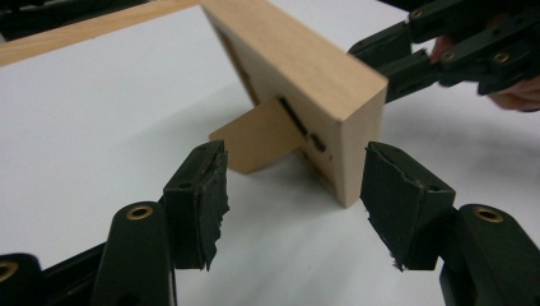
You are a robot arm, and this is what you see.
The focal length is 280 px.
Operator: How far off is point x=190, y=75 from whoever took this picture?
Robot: Approximately 30.2 cm.
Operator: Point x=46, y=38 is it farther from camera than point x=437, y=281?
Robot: yes
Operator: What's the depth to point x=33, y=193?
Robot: 19.7 cm or so.
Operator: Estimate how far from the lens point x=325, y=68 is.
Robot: Depth: 11.8 cm.
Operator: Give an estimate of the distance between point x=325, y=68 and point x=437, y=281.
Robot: 15.7 cm
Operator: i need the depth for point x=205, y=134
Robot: Its depth is about 24.7 cm.
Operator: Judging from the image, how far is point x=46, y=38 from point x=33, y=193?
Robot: Somewhere around 28.0 cm.
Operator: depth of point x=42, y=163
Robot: Roughly 21.4 cm.
